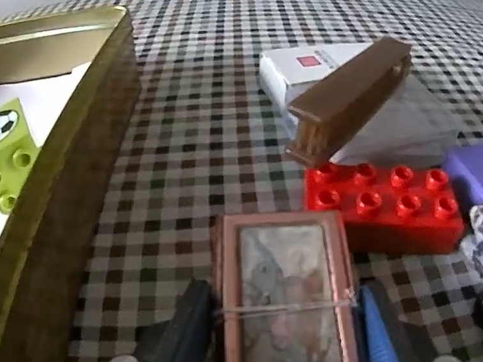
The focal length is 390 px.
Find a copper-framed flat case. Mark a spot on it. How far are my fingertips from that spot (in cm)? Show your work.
Where the fingertips would meet: at (284, 294), depth ≈ 13.1 cm
Copper-framed flat case: at (288, 319), depth ≈ 10.6 cm
Forward = object depth - fingertip depth = 10.6 - 13.1 = -2.5 cm
Right of the fingertips ≈ 0.1 cm
Down from the fingertips ≈ 0.1 cm
Total distance = √(forward² + right² + down²) = √((-2.5)² + 0.1² + 0.1²) = 2.5 cm
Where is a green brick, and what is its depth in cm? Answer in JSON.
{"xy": [2, 152], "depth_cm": 12.9}
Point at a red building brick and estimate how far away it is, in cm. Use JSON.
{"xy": [384, 206], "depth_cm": 14.4}
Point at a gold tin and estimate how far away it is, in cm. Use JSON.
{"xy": [66, 165], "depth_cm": 12.3}
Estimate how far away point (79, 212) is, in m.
0.136
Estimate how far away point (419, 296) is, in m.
0.139
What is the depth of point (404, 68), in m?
0.182
